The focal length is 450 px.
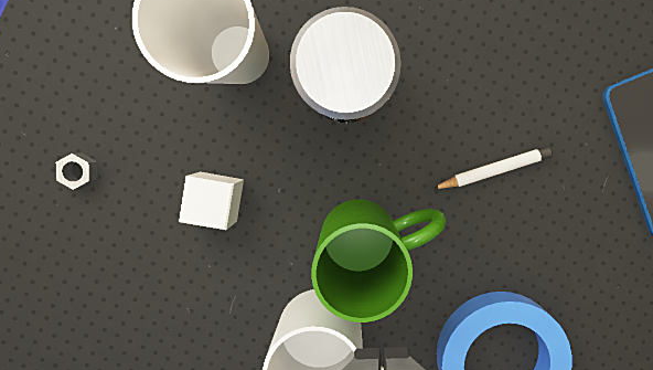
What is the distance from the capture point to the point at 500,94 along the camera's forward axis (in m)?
0.376

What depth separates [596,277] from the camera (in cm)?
39.1

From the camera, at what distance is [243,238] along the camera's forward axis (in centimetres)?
40.3

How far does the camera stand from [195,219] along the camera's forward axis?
364mm

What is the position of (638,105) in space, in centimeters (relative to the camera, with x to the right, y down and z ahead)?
(27.0, -6.9, 36.3)

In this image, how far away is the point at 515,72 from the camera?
14.69 inches

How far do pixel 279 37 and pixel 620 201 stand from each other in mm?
334

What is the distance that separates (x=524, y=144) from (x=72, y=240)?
400mm

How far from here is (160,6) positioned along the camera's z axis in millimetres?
292

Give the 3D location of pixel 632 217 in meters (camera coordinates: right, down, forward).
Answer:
(0.277, 0.029, 0.383)

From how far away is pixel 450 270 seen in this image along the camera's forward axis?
1.302 ft

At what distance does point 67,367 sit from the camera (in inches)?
16.70

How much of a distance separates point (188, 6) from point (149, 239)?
7.88 inches
